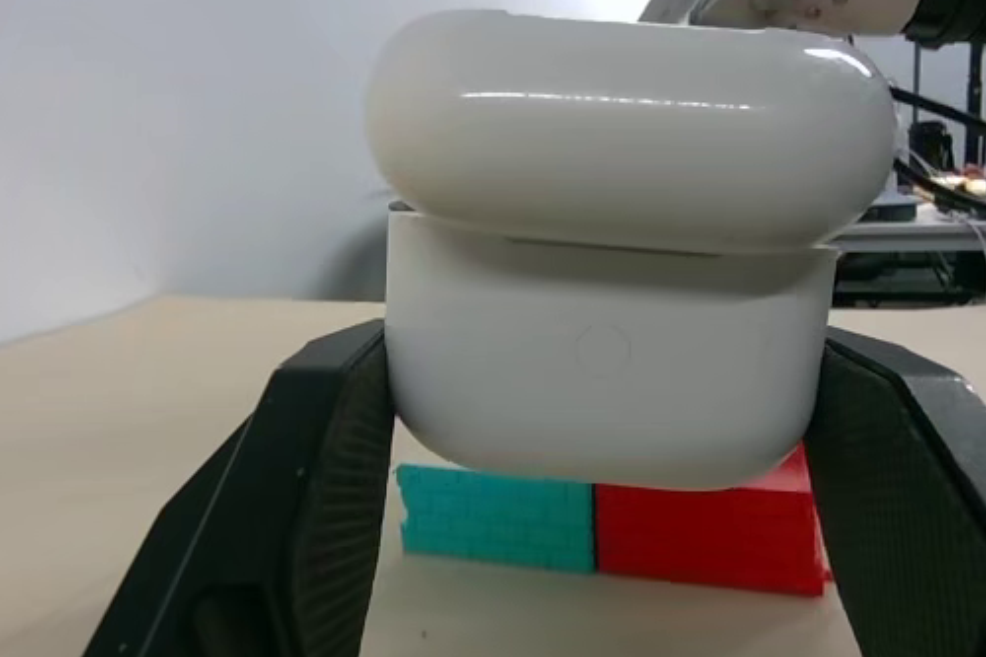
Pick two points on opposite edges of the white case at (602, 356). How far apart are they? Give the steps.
Real size ≈ 4.9 cm
Edge pixels: (387, 338), (817, 375)
Apparent size = sqrt((817 - 387)^2 + (375 - 338)^2) = 432 px
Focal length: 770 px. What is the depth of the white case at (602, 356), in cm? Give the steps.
Distance = focal length * real size / apparent size = 770 * 4.9 / 432 = 8.7 cm
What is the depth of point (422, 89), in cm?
7.4
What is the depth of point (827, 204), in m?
0.072
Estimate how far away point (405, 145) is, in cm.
7.5
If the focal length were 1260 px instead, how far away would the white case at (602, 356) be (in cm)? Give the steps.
Distance = focal length * real size / apparent size = 1260 * 4.9 / 432 = 14.3 cm
